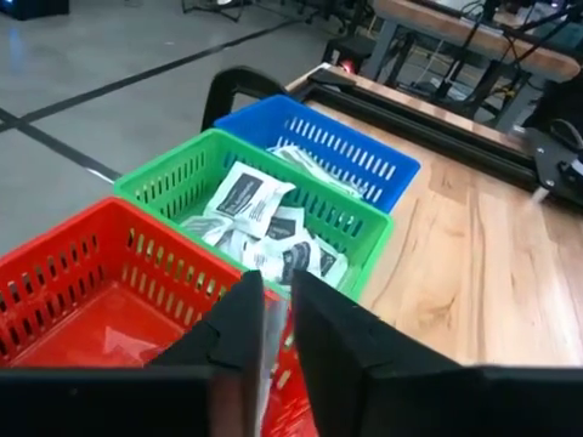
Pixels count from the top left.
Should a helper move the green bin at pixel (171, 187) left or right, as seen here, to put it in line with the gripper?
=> Right
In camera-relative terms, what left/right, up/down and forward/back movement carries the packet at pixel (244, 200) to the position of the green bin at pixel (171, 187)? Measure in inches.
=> Left: 2.0 inches, up: 0.4 inches, back: 0.3 inches
